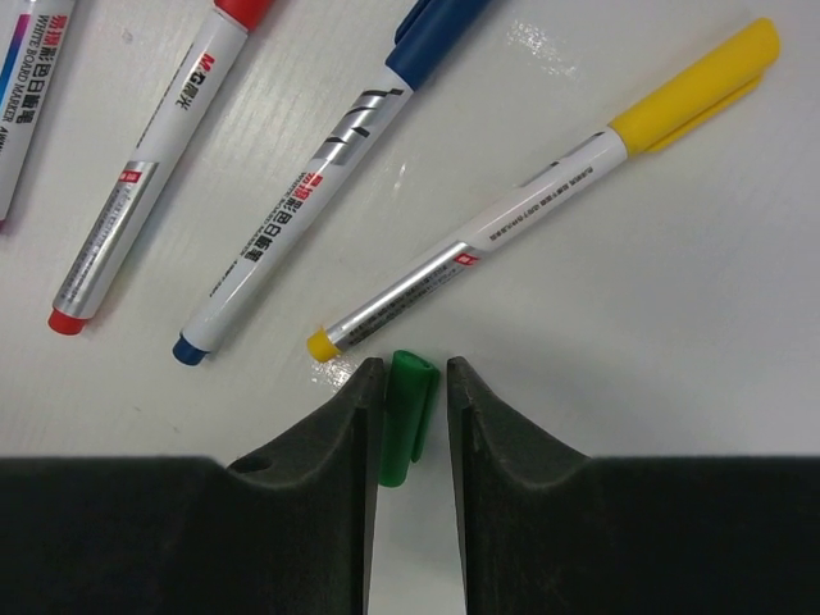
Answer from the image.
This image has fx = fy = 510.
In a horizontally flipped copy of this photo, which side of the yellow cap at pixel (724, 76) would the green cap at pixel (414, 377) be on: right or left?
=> right
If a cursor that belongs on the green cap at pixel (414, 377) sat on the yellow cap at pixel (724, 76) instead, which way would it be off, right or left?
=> right
